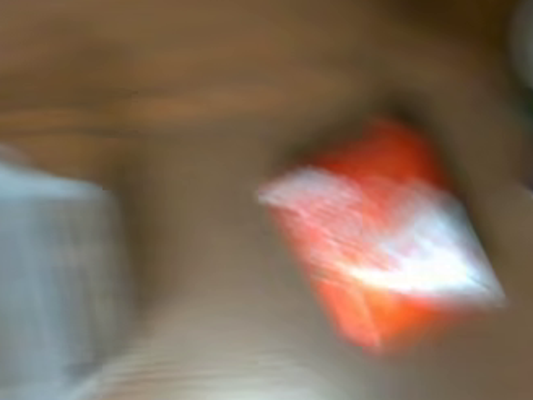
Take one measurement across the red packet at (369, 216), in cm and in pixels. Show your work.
True span ≈ 9.4 cm
Edge pixels: (331, 150), (432, 326)
Span in the image = √((432 − 331)² + (326 − 150)²) = 203 px
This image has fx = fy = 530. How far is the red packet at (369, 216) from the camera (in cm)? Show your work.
Depth = focal length × true span / span in the image = 530 × 9.4 / 203 = 24.5 cm
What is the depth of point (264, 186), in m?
0.28
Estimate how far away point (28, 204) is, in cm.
31.3
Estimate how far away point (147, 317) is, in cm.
30.6
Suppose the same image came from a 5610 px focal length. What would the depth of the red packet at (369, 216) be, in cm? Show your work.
Depth = focal length × true span / span in the image = 5610 × 9.4 / 203 = 259.8 cm
